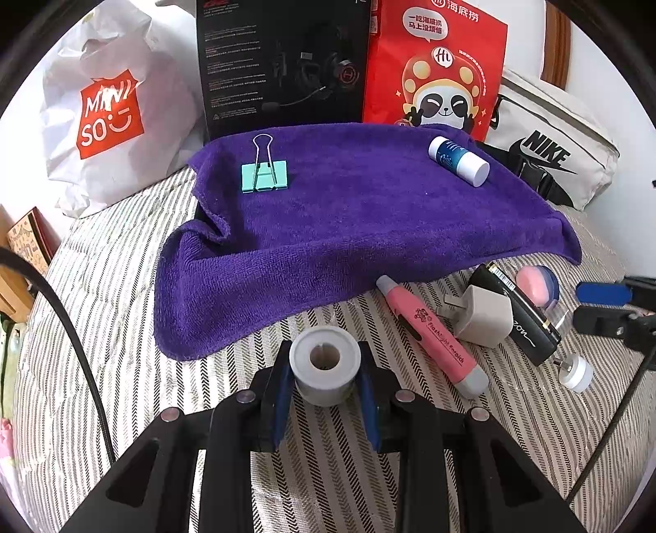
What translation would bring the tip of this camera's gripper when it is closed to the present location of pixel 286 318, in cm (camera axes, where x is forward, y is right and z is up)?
(0.8, -2.1, 1.6)

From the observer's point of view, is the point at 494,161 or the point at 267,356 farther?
the point at 494,161

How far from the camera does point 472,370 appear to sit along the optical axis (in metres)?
0.109

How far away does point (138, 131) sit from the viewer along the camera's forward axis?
17.0 centimetres

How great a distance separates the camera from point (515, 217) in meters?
0.213

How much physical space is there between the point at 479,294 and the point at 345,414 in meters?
0.094

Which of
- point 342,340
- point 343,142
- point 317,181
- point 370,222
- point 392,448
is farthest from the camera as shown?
point 343,142

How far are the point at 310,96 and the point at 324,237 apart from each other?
221 millimetres

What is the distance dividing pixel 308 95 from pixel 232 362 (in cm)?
30.9

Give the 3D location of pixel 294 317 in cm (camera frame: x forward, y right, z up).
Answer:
(13.9, -1.7, -1.8)

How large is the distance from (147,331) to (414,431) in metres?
0.154

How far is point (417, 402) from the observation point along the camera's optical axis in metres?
0.072

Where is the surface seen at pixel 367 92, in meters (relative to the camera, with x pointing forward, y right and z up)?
(0.258, 0.058, 0.253)

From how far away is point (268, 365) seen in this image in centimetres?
12.2

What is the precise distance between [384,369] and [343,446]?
43 mm

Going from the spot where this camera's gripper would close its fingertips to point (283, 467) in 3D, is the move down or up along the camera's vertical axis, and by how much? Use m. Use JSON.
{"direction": "down", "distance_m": 0.048}

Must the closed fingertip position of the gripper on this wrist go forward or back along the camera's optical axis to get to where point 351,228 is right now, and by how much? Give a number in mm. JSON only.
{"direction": "forward", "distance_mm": 50}

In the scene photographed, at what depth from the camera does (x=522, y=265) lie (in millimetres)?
172

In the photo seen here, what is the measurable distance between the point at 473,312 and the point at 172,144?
33.5 centimetres

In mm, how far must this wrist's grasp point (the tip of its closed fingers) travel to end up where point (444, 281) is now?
93

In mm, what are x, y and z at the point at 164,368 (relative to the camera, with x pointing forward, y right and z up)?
(116, -90, -48)

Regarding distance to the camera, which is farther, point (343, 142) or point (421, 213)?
point (343, 142)

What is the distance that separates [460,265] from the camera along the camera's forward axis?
157mm

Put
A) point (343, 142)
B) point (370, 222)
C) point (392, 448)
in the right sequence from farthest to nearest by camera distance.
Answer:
point (343, 142) → point (370, 222) → point (392, 448)

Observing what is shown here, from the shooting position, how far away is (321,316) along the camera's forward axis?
0.140 metres

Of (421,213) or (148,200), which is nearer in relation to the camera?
(421,213)

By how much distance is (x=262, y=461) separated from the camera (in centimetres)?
9.2
